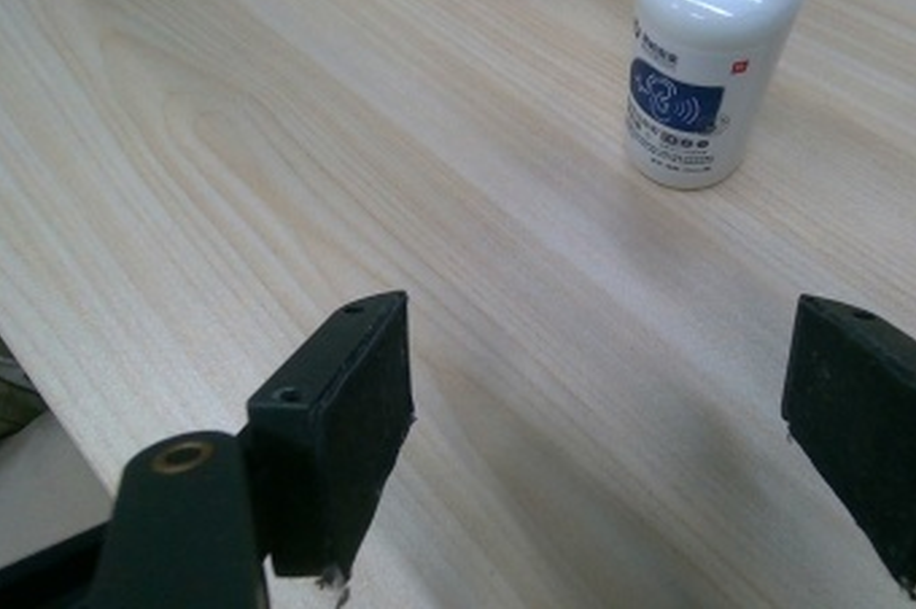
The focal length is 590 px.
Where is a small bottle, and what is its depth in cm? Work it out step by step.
Position in the image: (704, 71)
Edge pixels: (632, 66), (769, 79)
Size in the image = √((769 − 632)² + (79 − 66)²) = 138 px
True size ≈ 2.7 cm
Distance from the camera = focal length × true size ÷ size in the image = 590 × 2.7 ÷ 138 = 11.5 cm
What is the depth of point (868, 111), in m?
0.153
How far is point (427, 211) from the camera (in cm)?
14.7
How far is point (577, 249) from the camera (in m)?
0.141
